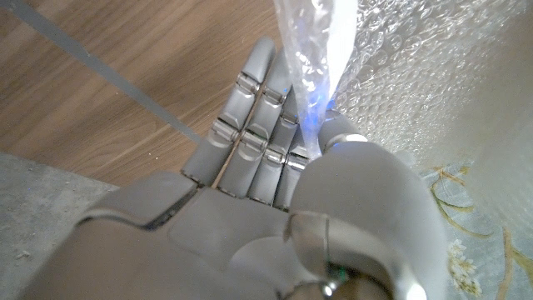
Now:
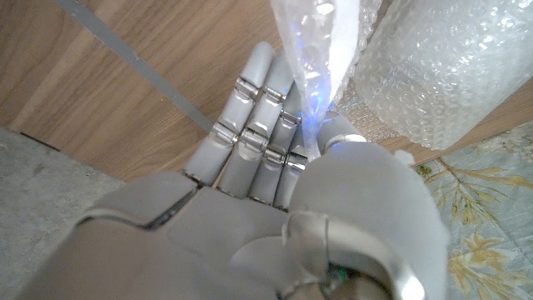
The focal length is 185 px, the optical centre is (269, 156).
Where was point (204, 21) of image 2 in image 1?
[159, 25]
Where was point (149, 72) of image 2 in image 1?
[102, 67]
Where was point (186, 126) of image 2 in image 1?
[143, 117]
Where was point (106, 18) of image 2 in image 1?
[50, 15]
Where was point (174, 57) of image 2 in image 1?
[129, 55]
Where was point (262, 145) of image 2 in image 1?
moved
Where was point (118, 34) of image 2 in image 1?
[66, 31]
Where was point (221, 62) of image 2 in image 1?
[177, 60]
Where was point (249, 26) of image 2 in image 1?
[202, 32]
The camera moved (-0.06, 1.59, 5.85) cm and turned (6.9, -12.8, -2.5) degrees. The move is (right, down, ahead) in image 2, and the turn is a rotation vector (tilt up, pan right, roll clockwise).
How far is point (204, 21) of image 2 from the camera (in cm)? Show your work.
Same point in image 1: (159, 25)
Lens distortion: small, but non-square pixels can throw off triangulation
Depth by eye ≈ 20.0 cm
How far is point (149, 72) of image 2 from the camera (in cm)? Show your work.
Same point in image 1: (102, 67)
Lens distortion: small, but non-square pixels can throw off triangulation
Depth by eye ≈ 23.0 cm
